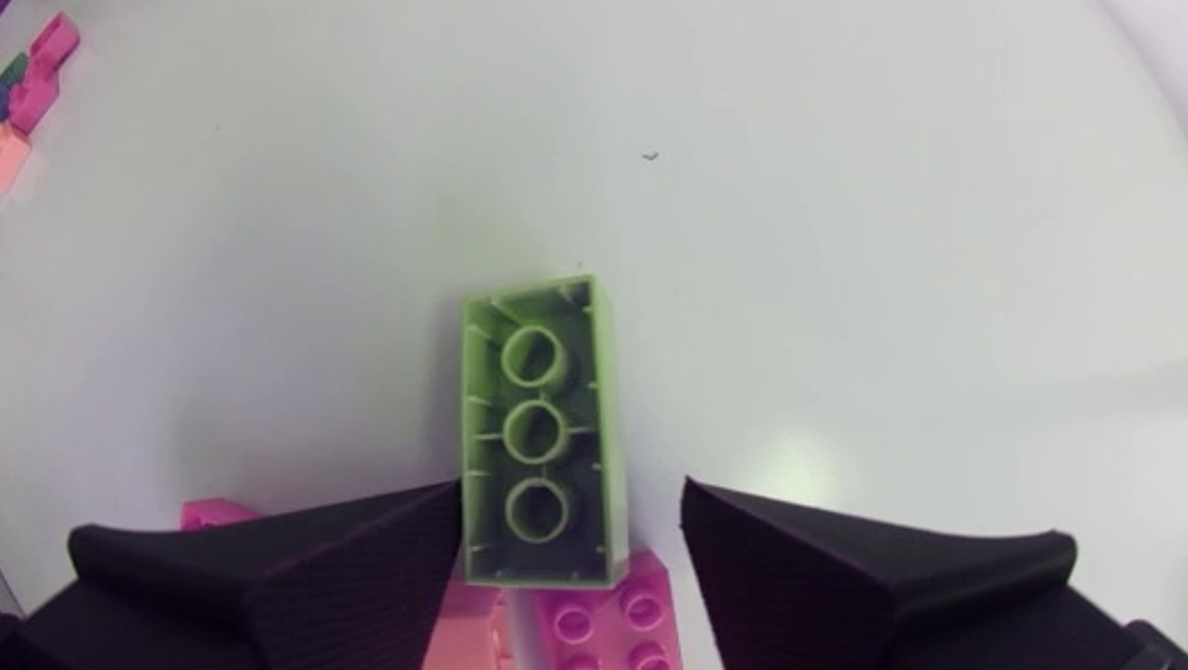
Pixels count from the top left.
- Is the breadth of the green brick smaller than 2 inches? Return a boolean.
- True
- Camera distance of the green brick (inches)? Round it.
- It's 4 inches away.
